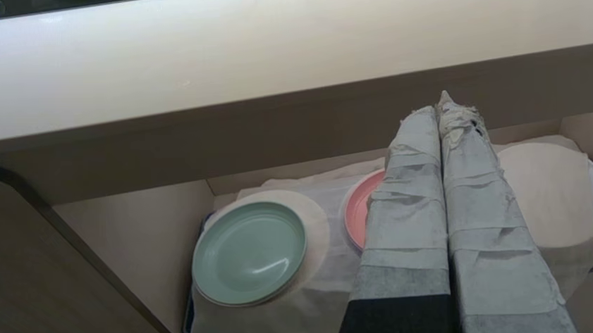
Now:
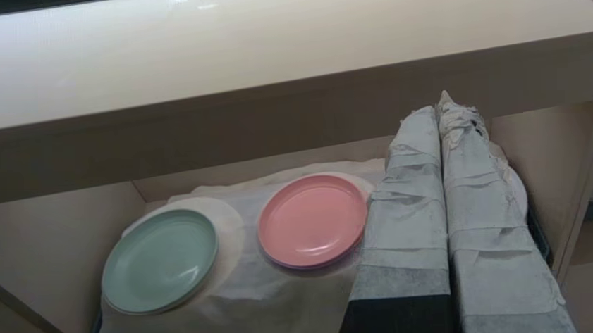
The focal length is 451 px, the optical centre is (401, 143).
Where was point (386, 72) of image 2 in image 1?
[541, 59]
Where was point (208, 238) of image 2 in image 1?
[295, 230]
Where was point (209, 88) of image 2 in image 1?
[364, 75]
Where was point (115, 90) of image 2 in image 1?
[264, 77]
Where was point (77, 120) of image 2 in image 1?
[233, 106]
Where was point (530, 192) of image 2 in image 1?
out of view
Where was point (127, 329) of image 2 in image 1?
[220, 321]
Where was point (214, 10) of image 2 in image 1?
out of view
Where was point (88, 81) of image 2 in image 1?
[231, 68]
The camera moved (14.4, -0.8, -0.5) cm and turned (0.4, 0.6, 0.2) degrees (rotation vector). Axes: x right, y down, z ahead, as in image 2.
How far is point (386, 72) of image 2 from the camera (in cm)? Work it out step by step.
Match in image 1: (541, 59)
Lens distortion: small
With the camera's turn undone = (541, 59) rotated by (-0.4, -0.6, -0.2) degrees = (535, 62)
Disparity in x = 535 − 386 = 149 px
Pixels from centre = 535 − 401 = 134 px
Depth = (focal length × move right − pixels from centre × move ahead) ÷ disparity = (451 × 14.4 − 134 × (-0.5)) ÷ 149 = (6494.4 − (-67)) ÷ 149 = 6561.4 ÷ 149 = 44.0 cm
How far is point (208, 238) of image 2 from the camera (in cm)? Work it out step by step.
Match in image 1: (295, 230)
Lens distortion: small
With the camera's turn undone = (295, 230) rotated by (-0.4, -0.6, -0.2) degrees = (290, 234)
Disparity in x = 290 − 208 = 82 px
Pixels from centre = 290 − 401 = -111 px
Depth = (focal length × move right − pixels from centre × move ahead) ÷ disparity = (451 × 14.4 − (-111) × (-0.5)) ÷ 82 = (6494.4 − 55.5) ÷ 82 = 6438.9 ÷ 82 = 78.5 cm
